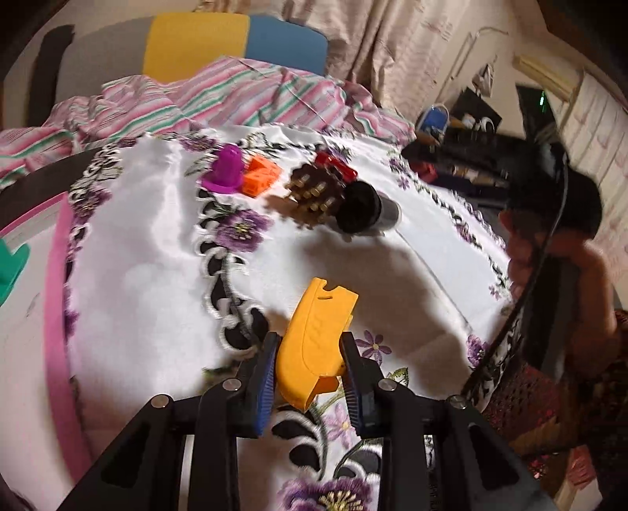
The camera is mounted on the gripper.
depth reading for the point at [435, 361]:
17.6 cm
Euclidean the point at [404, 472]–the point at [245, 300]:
14.2 cm
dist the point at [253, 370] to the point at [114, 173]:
30.5 cm
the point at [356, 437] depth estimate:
12.2 cm
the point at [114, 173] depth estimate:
21.1 cm
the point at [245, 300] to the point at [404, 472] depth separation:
12.3 cm
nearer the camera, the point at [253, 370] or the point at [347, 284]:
The point at [253, 370]
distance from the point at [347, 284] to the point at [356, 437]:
12.3 cm
